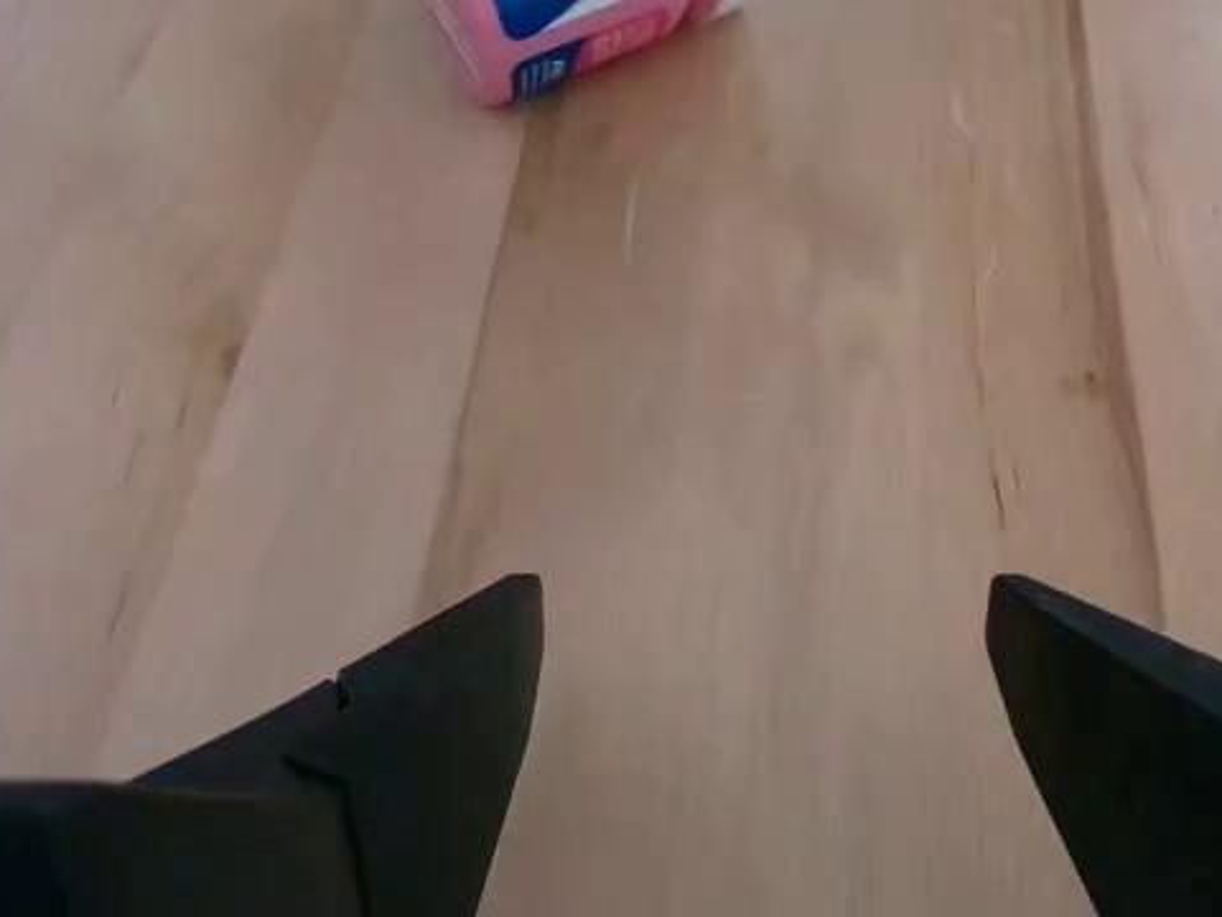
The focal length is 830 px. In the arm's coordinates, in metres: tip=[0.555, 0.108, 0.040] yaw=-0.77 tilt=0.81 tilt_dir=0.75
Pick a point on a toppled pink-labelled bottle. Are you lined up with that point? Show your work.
Toppled pink-labelled bottle: pixel (530, 42)
Where the gripper would land if lowered vertically: (743, 669)
Gap right in the image ≈ -0.045 m
Gap up in the image ≈ 0.127 m
Image right, in the arm's axes = (cos(yaw), sin(yaw)) = (cos(-0.77), sin(-0.77)) = (0.718, -0.696)
Image up, in the arm's axes = (-sin(yaw), cos(yaw)) = (0.696, 0.718)
Move = gap right × image right + gap up × image up = -0.045 × (0.718, -0.696) + 0.127 × (0.696, 0.718) = (0.056, 0.123) m
Target = tip + move = (0.555, 0.108) + (0.056, 0.123) = (0.611, 0.231) m
Length of the move = √(0.056² + 0.123²) = 0.135 m
Lined up (within 0.02 m)? 0.135 ≥ 0.02, so no
